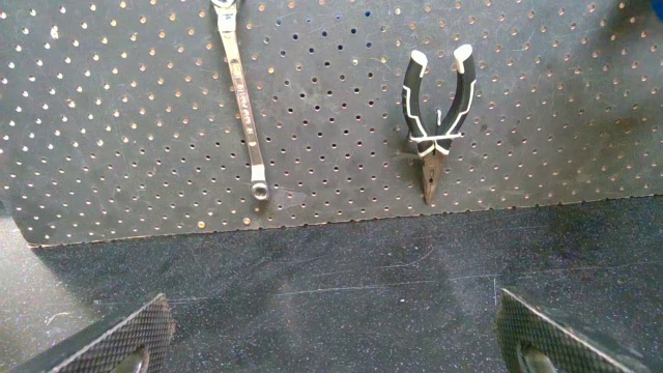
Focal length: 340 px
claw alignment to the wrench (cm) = left: 9.7 and up: 6.2
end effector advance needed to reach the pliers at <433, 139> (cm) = 23.4
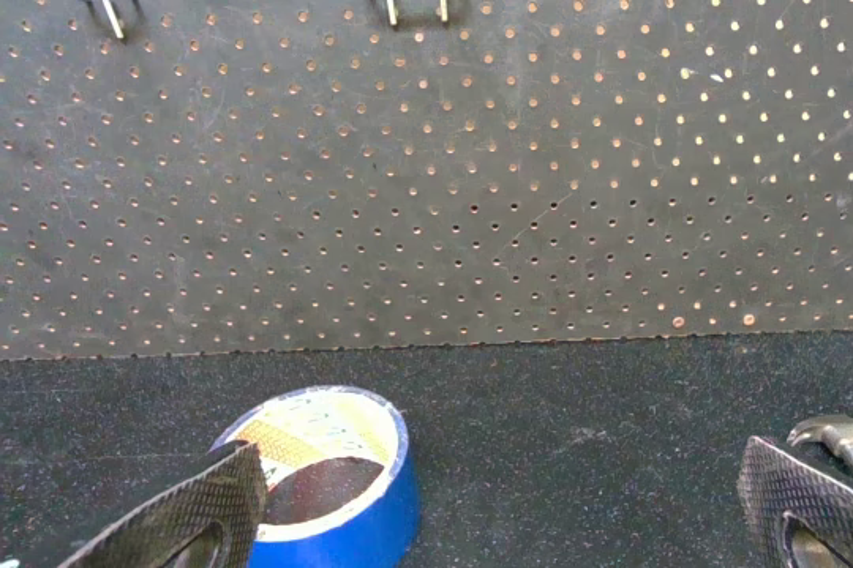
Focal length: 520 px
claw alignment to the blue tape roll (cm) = left: 5.8 and down: 12.0
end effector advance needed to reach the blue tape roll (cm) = 6.4
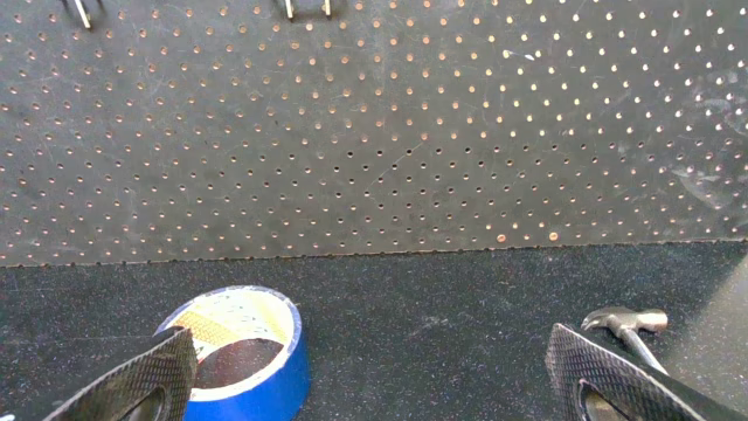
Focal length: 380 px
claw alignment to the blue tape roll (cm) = left: 5.9 and down: 11.9
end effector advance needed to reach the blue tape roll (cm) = 6.3
